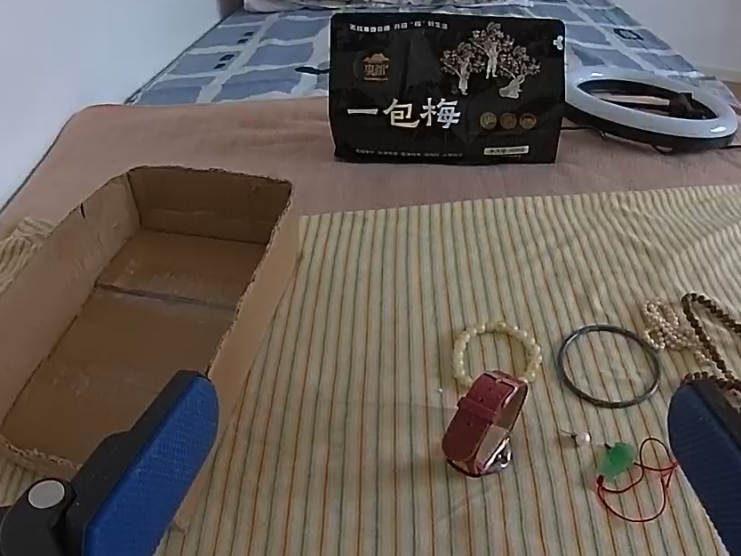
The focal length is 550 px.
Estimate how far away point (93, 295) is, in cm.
36.8
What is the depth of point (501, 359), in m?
0.348
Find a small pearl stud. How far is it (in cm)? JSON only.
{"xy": [577, 439], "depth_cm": 29.4}
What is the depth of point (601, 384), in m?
0.331
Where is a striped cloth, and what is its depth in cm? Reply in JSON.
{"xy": [435, 552], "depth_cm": 24.0}
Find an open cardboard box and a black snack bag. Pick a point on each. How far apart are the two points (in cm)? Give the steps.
Open cardboard box: pixel (133, 303), depth ≈ 36.3 cm
Black snack bag: pixel (446, 89), depth ≈ 53.6 cm
Offset in the image plane ≈ 30.6 cm
Depth offset = 53.6 - 36.3 = 17.3 cm
Distance = √(offset in the image plane² + depth offset²) = √(30.6² + 17.3²) = 35.2 cm
